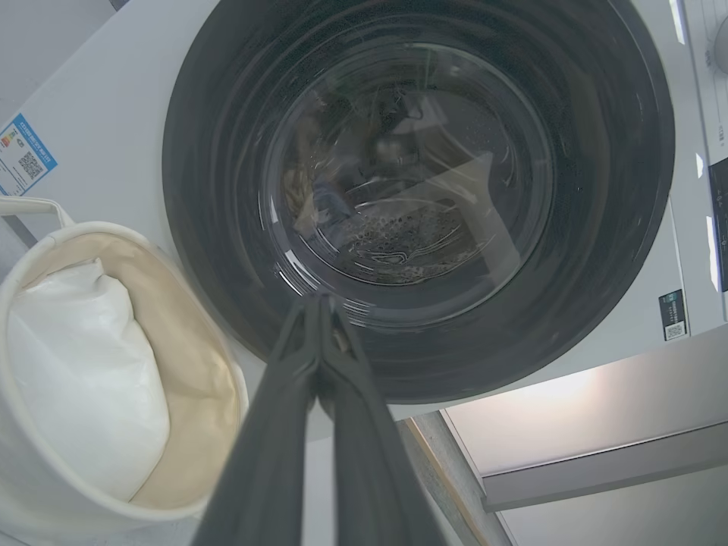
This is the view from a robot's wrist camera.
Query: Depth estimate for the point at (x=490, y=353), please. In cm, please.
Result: Roughly 44.8 cm from the viewpoint.
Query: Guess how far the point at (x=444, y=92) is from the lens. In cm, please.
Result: 38.0 cm, roughly.
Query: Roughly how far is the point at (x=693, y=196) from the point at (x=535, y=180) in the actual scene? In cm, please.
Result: 15.5 cm or so.
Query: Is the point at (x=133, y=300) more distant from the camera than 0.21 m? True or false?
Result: true
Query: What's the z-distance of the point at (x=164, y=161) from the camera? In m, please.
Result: Roughly 0.369 m from the viewpoint.
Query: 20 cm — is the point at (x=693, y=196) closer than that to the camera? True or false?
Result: false
